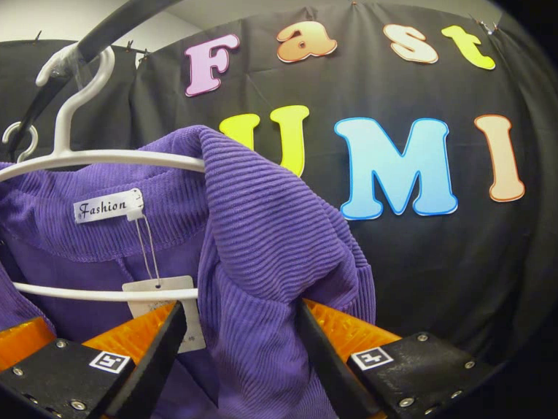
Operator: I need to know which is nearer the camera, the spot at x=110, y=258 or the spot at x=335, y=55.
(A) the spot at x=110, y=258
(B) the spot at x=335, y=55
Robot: A
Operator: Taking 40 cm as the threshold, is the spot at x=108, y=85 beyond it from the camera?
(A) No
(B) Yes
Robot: B
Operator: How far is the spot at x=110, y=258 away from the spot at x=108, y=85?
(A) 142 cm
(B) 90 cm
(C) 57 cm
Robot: A
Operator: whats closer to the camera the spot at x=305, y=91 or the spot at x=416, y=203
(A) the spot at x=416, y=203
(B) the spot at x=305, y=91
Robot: A
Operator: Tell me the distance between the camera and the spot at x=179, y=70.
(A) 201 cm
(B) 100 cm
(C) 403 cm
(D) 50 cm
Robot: B
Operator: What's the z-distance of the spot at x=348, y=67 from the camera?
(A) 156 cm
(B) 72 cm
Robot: B
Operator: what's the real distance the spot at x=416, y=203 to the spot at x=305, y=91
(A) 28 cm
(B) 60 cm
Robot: B
